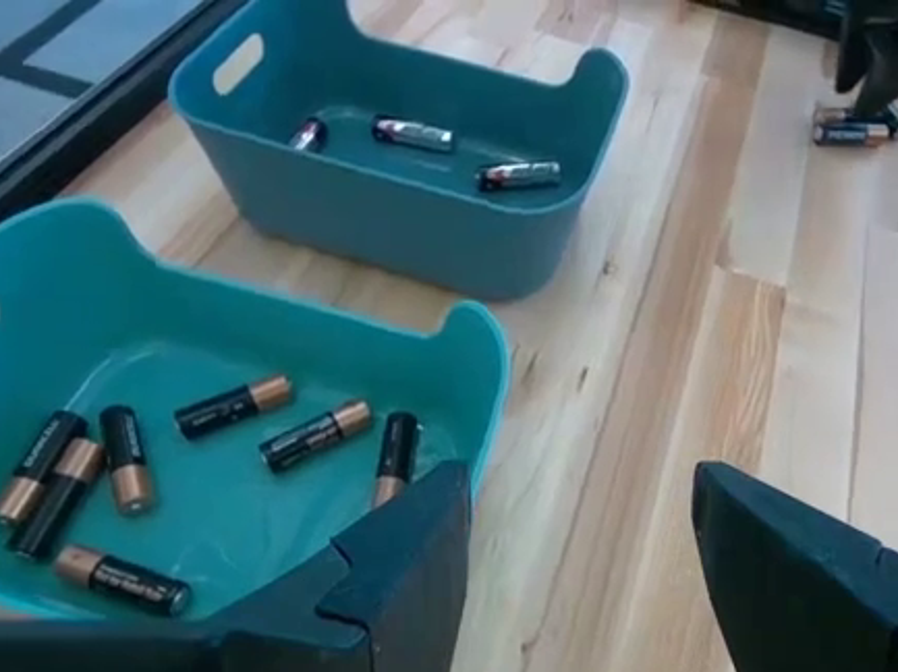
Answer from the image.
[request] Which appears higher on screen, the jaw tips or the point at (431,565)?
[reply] In the photo, the jaw tips appear higher than the point at (431,565).
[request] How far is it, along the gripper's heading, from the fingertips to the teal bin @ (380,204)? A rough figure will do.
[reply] Still 0.22 metres.
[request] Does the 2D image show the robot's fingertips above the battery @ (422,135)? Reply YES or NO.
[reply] NO.
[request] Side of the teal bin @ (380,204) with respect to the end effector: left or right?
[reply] Should be left.
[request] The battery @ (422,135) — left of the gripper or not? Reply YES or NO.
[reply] YES.
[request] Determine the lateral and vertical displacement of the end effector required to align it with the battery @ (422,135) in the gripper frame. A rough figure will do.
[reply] You'd move 0.08 metres left and 0.06 metres up.
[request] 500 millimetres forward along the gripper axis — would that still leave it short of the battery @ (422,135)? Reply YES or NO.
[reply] NO.
